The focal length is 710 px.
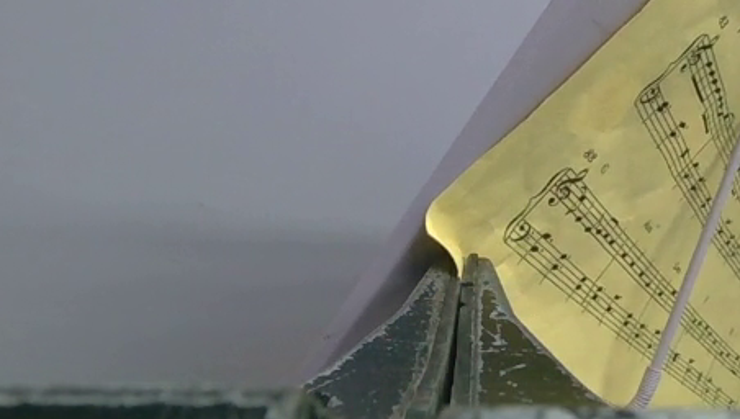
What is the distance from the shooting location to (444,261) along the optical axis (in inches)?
5.72

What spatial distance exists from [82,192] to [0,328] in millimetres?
132

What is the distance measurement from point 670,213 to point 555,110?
0.211 feet

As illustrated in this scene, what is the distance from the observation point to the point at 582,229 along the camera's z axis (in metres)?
0.170

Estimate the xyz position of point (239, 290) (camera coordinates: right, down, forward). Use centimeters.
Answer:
(-11.2, 7.2, 66.1)

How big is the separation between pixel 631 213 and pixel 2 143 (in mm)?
430

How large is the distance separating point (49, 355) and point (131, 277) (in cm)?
9.3

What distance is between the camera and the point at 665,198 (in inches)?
7.43

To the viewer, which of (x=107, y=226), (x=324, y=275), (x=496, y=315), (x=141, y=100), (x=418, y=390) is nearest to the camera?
(x=418, y=390)

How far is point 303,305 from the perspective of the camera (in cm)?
70.9

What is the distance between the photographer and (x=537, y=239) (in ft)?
0.531

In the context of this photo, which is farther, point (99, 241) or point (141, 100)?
point (99, 241)

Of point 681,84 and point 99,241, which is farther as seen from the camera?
point 99,241

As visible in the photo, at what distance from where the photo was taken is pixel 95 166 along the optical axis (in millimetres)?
524

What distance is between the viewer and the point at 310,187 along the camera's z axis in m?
0.615

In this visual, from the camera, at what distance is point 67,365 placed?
2.081 feet

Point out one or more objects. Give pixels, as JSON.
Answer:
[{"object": "wire page retainer", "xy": [708, 220]}]

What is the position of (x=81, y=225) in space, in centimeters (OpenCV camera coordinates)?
(-20.3, 1.1, 54.9)
